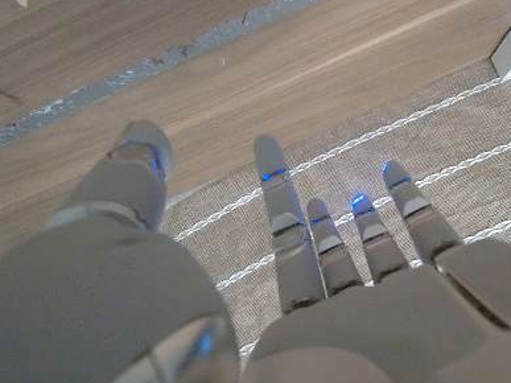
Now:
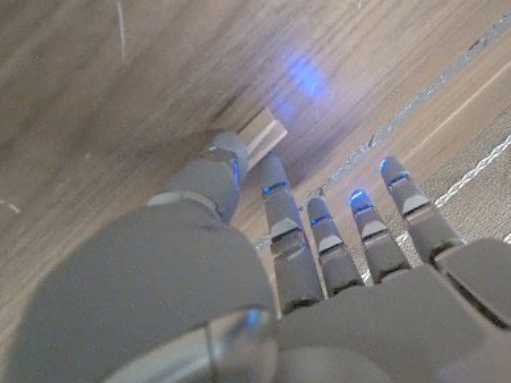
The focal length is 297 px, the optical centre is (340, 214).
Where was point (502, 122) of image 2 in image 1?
[429, 91]
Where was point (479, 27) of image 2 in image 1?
out of view
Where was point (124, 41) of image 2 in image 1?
out of view
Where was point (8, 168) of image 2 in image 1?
out of view
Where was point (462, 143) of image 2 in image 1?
[386, 95]
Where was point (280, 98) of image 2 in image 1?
out of view
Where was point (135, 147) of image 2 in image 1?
out of view
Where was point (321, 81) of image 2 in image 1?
out of view
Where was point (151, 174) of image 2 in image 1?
out of view
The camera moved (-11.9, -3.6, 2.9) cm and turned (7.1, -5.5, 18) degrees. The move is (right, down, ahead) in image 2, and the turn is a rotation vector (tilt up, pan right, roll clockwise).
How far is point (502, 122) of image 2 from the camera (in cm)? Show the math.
Same point in image 1: (429, 91)
Lens distortion: small, but non-square pixels can throw off triangulation
Depth by eye ≈ 47.0 cm
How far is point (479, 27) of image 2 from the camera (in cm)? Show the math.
Same point in image 1: out of view, so can't triangulate
Depth by eye ≈ 22.2 cm
